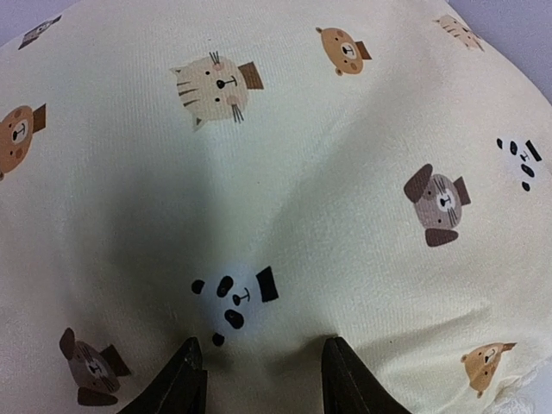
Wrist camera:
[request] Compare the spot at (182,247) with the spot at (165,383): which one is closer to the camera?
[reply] spot at (165,383)
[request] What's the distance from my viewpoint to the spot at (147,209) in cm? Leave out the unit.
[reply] 8.9
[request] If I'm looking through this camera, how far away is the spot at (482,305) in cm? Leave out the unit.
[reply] 8.3
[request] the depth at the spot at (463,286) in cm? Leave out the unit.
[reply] 8.4
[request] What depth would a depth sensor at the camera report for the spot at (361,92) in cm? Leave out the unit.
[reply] 11.1
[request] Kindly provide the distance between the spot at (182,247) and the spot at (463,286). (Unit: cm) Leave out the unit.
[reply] 9.6
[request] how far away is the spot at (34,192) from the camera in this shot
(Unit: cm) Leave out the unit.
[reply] 9.4
